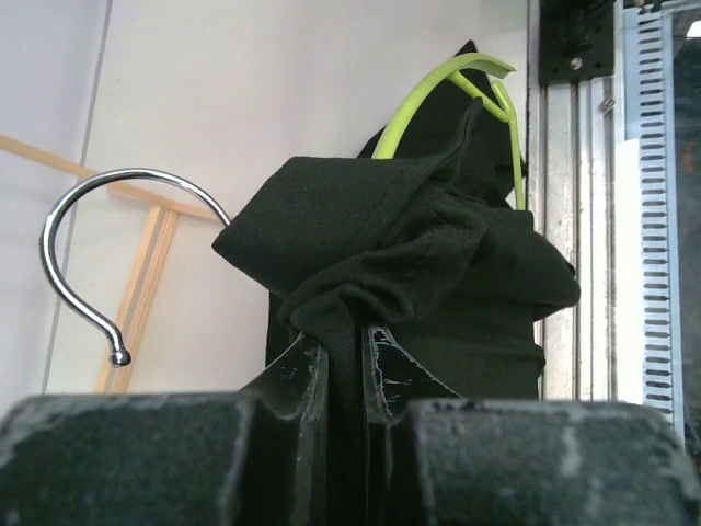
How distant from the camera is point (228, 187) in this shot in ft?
1.973

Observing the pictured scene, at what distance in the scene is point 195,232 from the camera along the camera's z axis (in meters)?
0.611

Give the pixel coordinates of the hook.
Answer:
(49, 242)

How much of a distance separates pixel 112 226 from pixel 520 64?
2.081 ft

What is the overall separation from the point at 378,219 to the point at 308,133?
0.478 metres

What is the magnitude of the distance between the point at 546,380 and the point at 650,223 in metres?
0.179

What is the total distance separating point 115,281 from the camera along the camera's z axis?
2.166ft

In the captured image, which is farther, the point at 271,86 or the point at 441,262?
the point at 271,86

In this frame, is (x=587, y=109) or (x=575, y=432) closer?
(x=575, y=432)

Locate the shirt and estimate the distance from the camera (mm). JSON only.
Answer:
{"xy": [405, 252], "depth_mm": 118}

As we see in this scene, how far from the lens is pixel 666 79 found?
1.349ft

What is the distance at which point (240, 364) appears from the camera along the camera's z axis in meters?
0.547

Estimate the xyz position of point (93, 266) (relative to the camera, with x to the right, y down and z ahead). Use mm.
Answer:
(-422, 5, 685)

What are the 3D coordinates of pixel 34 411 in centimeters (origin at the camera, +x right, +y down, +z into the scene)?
(-2.5, 1.2, 3.3)

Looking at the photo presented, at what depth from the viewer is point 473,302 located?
0.162 m

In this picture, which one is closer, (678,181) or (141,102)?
(678,181)

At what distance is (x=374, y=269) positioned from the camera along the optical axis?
118 millimetres

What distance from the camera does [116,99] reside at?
28.85 inches
